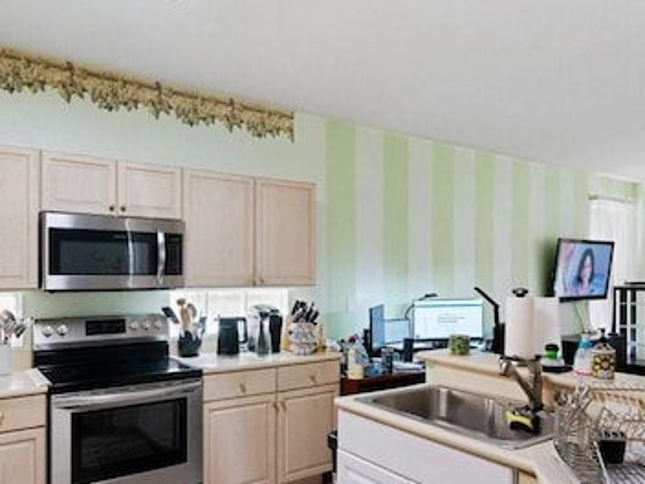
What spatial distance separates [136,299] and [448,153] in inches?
117

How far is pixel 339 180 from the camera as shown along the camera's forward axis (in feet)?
13.5

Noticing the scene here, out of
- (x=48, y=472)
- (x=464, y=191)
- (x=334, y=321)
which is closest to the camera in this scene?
(x=48, y=472)

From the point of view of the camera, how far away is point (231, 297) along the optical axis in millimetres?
3698

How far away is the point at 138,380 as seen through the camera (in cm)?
268

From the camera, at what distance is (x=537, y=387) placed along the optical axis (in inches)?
71.6

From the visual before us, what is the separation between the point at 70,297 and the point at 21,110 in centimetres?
105

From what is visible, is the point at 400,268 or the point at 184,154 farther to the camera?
the point at 400,268

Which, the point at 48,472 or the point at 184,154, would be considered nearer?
the point at 48,472

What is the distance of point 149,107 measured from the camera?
11.1 feet

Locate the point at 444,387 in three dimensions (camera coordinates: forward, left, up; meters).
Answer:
(2.37, -0.57, -0.68)

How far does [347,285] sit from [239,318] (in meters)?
0.93

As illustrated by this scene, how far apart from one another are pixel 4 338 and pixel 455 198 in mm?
3620

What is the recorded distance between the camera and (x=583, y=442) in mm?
1382

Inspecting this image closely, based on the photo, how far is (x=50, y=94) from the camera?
3061 mm

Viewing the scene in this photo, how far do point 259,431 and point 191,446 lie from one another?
1.43 feet

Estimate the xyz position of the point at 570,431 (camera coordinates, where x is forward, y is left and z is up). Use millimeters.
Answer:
(1434, -718, -548)

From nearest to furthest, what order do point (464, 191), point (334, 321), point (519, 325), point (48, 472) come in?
1. point (519, 325)
2. point (48, 472)
3. point (334, 321)
4. point (464, 191)

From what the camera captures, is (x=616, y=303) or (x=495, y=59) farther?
(x=616, y=303)

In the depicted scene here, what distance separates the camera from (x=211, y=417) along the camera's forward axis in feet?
9.66

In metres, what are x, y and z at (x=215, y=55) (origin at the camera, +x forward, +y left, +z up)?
(2.89, 0.56, 0.99)

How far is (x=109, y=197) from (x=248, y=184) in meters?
0.84

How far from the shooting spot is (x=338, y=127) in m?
4.13
